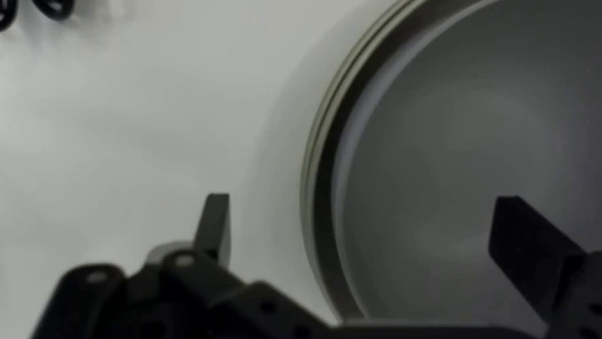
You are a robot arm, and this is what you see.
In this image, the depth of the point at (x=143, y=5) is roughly 22.0 cm.
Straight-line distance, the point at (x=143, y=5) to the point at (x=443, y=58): 14.9 cm.
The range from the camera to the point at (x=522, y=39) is 24.7 cm.
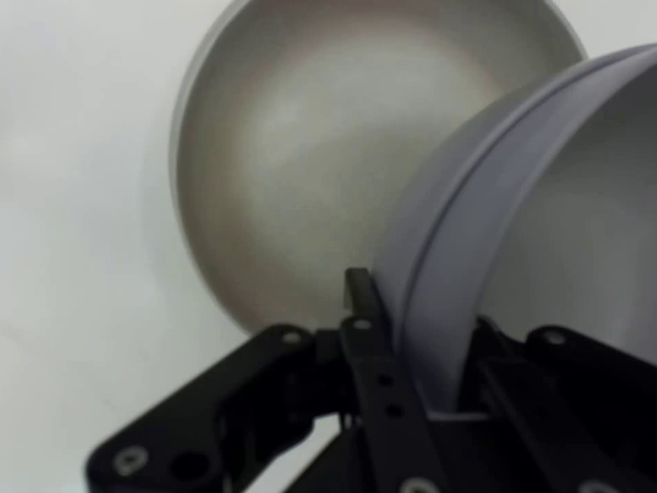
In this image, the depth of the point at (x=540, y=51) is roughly 26.5 cm.
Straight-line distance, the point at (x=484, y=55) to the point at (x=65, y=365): 30.8 cm.
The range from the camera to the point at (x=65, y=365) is 30.6 cm.
